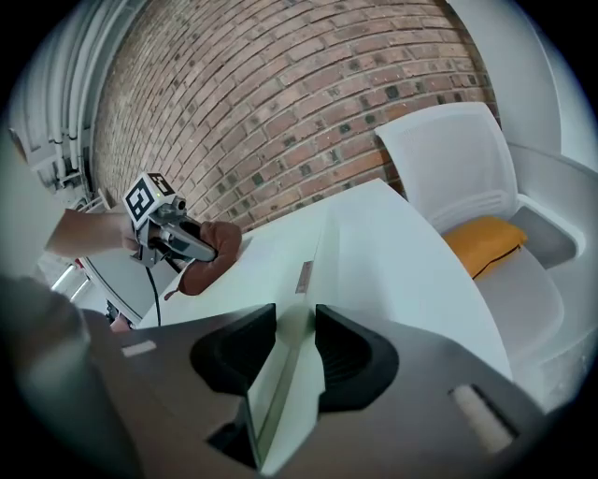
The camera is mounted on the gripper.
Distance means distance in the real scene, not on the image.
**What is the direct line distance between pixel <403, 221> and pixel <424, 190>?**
~0.223 metres.

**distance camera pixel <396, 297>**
~0.124 metres.

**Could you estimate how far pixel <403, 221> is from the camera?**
~0.205 metres.

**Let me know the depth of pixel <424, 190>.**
~0.302 metres.

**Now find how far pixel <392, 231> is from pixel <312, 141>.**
~0.372 metres.

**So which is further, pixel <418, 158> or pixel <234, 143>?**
Pixel <234, 143>.

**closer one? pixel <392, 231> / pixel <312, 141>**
Pixel <392, 231>.

